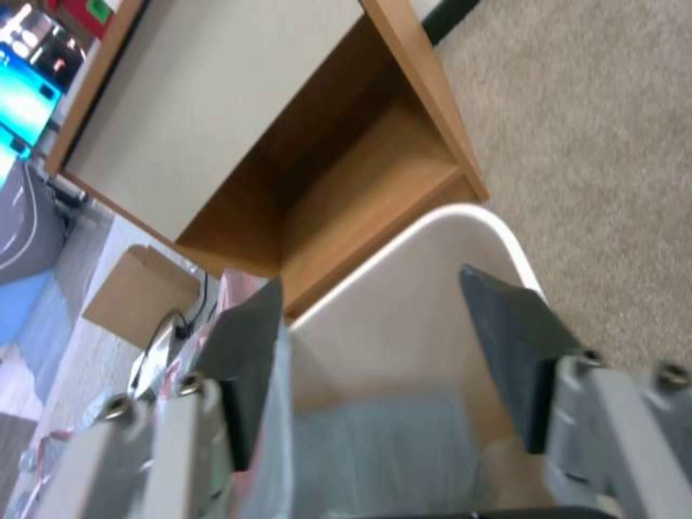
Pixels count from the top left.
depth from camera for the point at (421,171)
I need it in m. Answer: 0.542 metres.
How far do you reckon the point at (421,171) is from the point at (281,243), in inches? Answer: 12.8 inches.
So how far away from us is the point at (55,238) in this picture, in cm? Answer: 400.0 centimetres.
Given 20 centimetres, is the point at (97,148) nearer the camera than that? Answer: No.
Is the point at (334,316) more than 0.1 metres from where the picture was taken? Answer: Yes.
